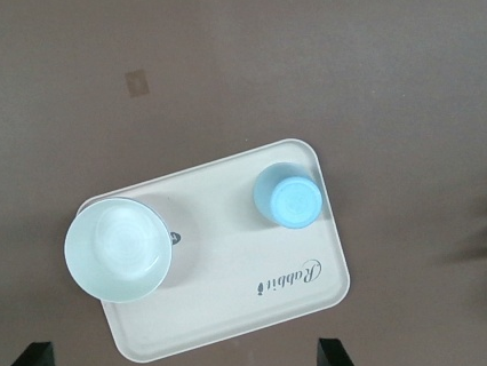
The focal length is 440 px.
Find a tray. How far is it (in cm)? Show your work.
Location: (247, 273)
Opposite edges: (191, 169), (240, 334)
Apparent size = sqrt((240 - 191)**2 + (334 - 169)**2) = 172 px
Real size ~ 22.0 cm
Depth = focal length * real size / apparent size = 440 * 22.0 / 172 = 56.3 cm
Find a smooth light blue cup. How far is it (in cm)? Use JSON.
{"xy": [287, 196], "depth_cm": 46.3}
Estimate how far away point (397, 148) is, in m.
0.549
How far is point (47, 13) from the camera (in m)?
0.519
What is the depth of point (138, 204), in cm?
48.6
